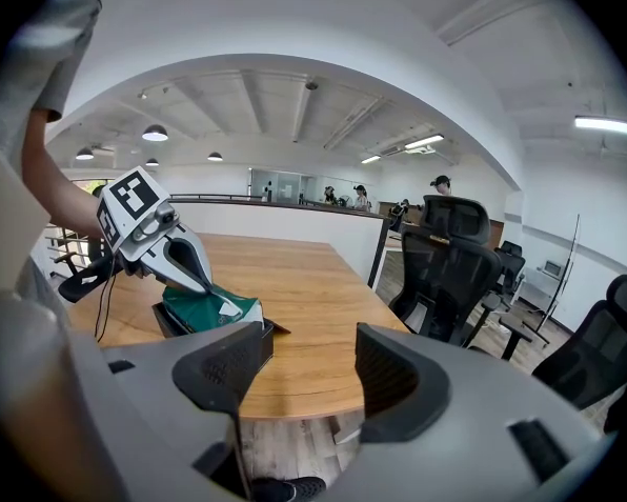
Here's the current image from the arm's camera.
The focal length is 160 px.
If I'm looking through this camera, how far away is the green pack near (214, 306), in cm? 19.1
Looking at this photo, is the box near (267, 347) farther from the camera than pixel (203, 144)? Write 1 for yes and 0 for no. 0
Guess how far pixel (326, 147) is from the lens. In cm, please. 536.1
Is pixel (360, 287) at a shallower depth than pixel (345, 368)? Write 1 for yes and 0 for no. 0
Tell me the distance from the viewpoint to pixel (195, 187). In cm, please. 504.1
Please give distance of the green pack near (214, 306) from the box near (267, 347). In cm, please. 13.1
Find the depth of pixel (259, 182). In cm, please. 556.0
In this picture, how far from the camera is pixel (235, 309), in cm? 18.9
